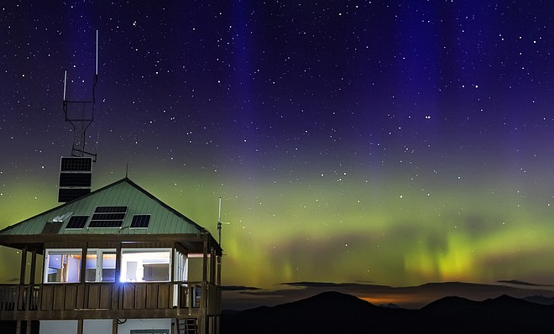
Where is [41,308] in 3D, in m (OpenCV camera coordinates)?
(-8.19, 4.91, 28.07)

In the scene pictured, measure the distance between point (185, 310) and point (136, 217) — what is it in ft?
12.9

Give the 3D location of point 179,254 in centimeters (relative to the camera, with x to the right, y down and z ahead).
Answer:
(-399, 358, 3256)

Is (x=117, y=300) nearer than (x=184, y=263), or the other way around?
(x=117, y=300)

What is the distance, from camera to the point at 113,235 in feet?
92.4

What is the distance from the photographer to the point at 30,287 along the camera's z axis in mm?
28213

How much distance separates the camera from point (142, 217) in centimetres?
2921

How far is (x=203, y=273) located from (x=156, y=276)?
3.01 metres

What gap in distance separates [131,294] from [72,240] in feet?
9.35

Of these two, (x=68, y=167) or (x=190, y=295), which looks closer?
(x=190, y=295)

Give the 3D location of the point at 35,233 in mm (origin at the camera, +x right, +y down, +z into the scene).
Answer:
(-8571, 2356, 28514)

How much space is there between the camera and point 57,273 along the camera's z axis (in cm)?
3068

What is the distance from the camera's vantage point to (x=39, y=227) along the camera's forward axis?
2910 centimetres

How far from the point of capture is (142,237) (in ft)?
92.0

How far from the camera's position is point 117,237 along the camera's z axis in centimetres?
2810

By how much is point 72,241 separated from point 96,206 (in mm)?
2421

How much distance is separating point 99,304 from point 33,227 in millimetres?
3882

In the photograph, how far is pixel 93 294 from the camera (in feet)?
91.6

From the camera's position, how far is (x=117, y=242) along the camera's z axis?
91.9ft

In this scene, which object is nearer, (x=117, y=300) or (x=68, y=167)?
(x=117, y=300)

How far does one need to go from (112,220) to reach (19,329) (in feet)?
16.2
